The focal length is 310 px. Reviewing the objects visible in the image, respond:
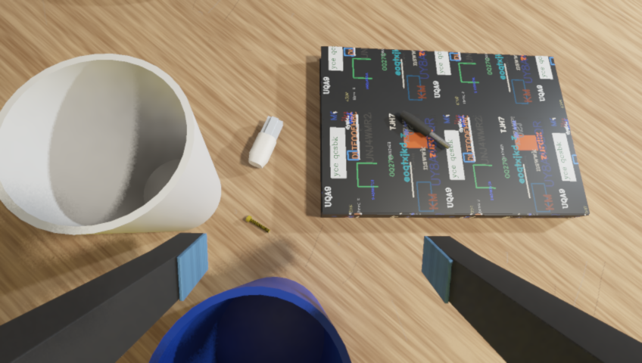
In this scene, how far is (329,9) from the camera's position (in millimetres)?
276

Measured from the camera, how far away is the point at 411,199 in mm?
219

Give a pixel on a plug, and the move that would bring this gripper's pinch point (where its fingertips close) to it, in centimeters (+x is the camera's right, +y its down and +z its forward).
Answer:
(265, 142), offset (-3.8, -5.8, 9.1)

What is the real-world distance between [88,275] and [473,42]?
0.352 metres

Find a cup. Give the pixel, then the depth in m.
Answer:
(104, 150), 0.177 m

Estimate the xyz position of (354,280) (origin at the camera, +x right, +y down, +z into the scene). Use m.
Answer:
(0.023, 0.069, 0.217)

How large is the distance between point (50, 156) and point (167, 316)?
11.8 centimetres

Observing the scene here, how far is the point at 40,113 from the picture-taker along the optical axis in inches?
5.44

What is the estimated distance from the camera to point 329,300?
21.3 centimetres

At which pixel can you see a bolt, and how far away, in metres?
(257,224), 0.219 metres

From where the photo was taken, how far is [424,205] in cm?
21.9

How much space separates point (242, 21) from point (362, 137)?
0.481 ft

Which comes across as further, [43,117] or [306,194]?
[306,194]

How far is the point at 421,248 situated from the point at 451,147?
7.8cm

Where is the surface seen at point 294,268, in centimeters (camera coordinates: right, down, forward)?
(-1.8, 6.0, 21.6)

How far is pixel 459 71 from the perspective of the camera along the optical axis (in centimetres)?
25.0

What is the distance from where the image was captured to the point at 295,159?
23.7 centimetres

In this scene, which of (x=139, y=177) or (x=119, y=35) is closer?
(x=139, y=177)

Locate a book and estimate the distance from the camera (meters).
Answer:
(462,107), 0.241 meters

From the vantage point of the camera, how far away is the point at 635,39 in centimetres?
29.4

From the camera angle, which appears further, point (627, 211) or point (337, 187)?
point (627, 211)
